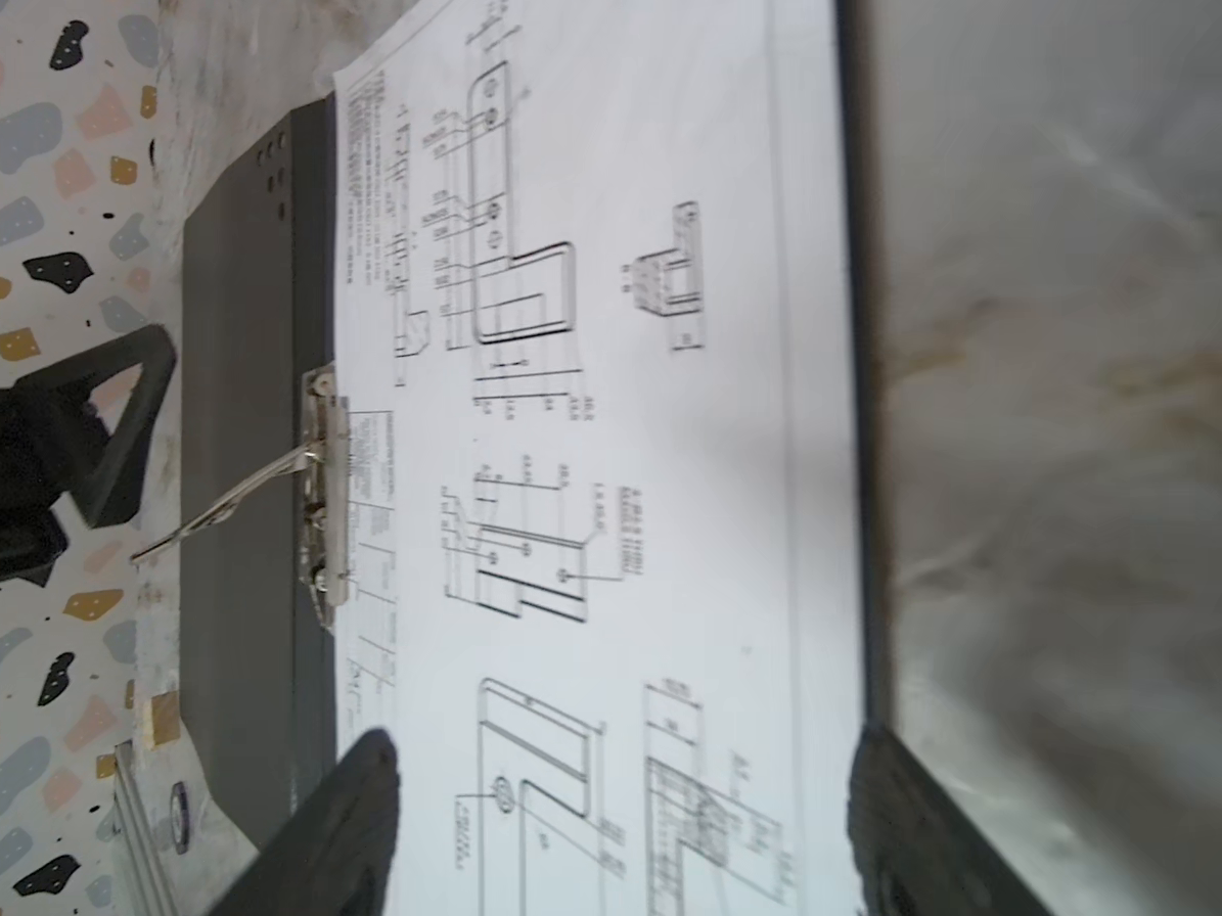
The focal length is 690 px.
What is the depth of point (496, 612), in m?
0.187
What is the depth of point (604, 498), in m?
0.156
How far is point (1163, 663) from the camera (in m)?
0.085
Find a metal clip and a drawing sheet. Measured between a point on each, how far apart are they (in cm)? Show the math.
Metal clip: pixel (328, 438), depth ≈ 26.2 cm
Drawing sheet: pixel (601, 654), depth ≈ 15.6 cm
Gap across the image ≈ 11.4 cm
Depth gap = 26.2 - 15.6 = 10.6 cm
Straight-line distance = √(gap across the image² + depth gap²) = √(11.4² + 10.6²) = 15.6 cm
